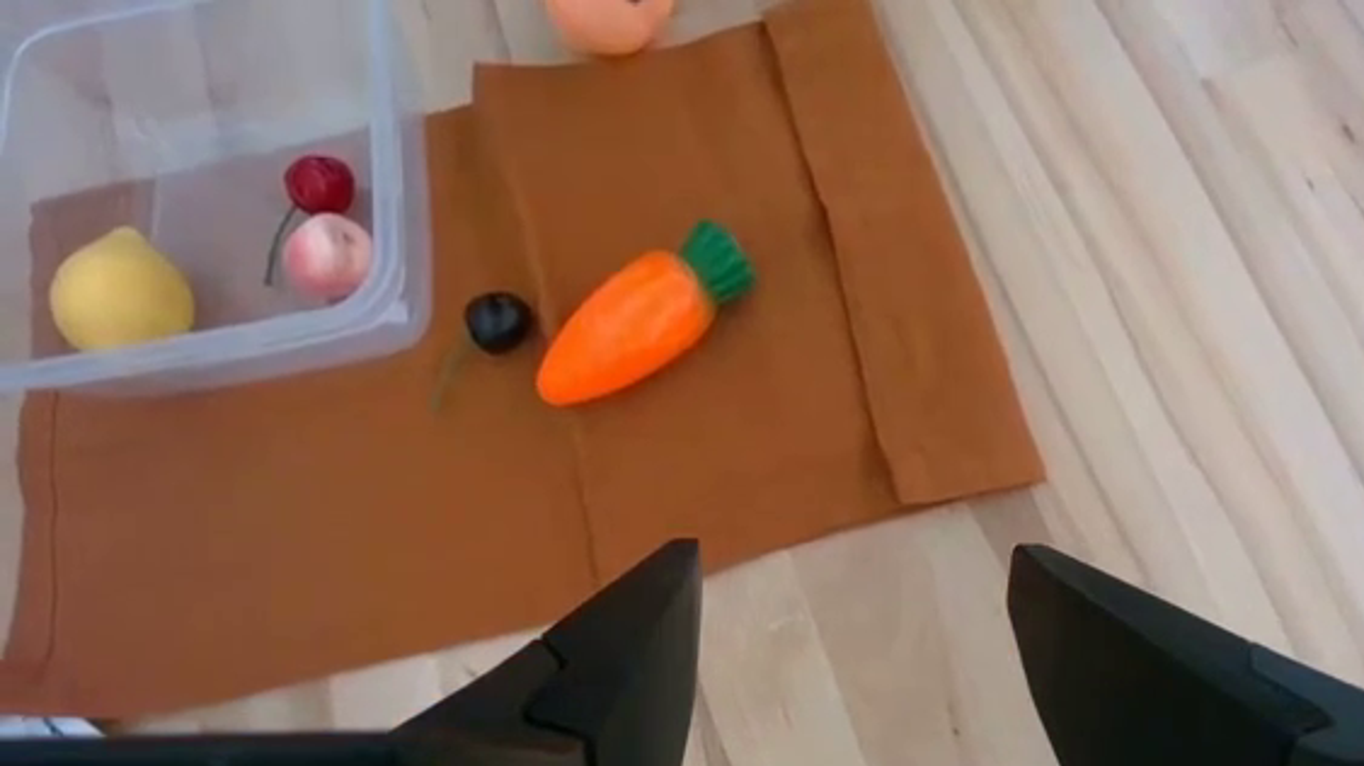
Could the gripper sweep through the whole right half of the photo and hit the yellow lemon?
no
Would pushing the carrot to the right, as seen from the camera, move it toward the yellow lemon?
no
